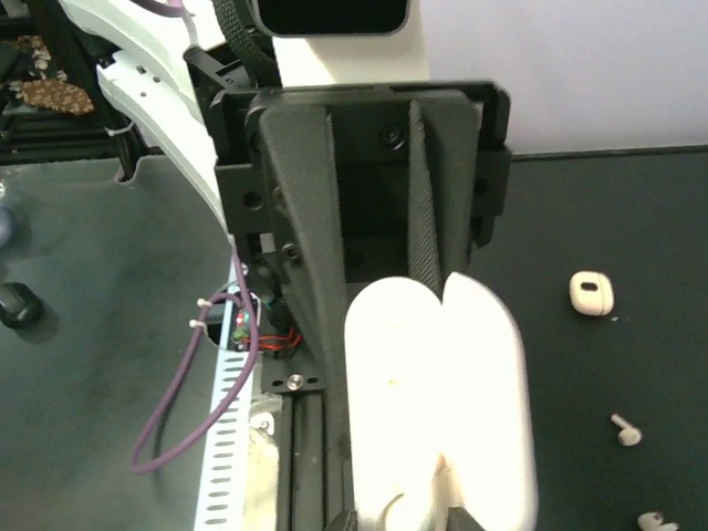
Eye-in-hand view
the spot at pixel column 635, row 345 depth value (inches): 20
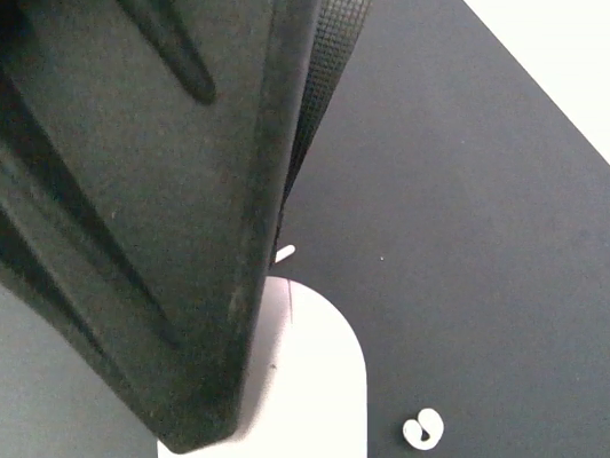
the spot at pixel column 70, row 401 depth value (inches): 10
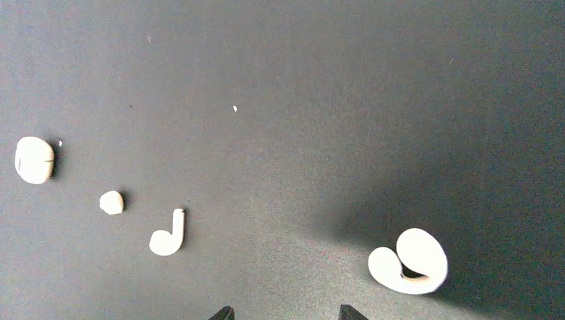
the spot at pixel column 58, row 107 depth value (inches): 12
